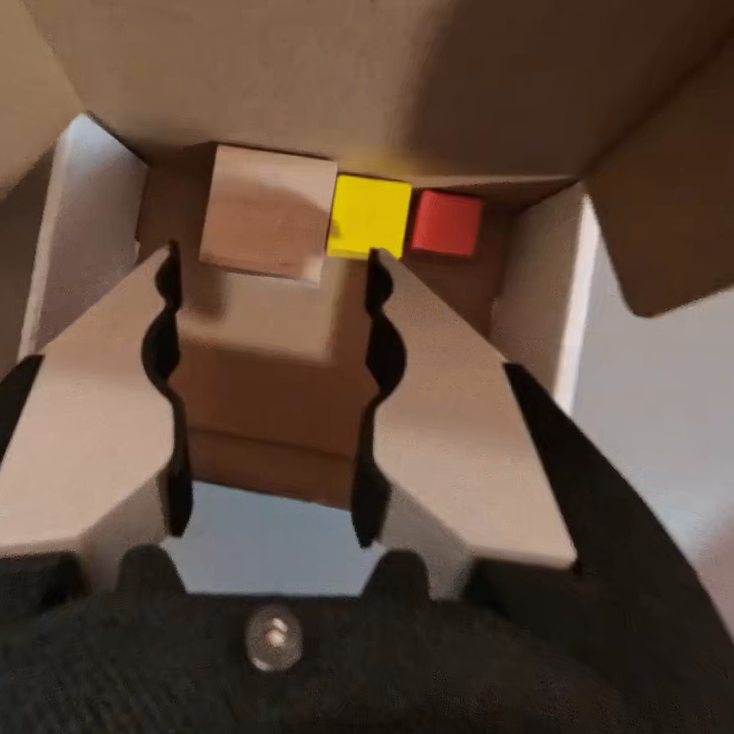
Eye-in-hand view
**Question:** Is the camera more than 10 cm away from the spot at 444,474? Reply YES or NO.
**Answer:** NO.

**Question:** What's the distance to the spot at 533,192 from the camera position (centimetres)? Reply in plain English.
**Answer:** The spot at 533,192 is at a depth of 16.0 cm.

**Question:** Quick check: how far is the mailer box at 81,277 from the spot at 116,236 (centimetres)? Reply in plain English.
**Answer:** distance from the mailer box at 81,277 to the spot at 116,236 is roughly 2.5 cm

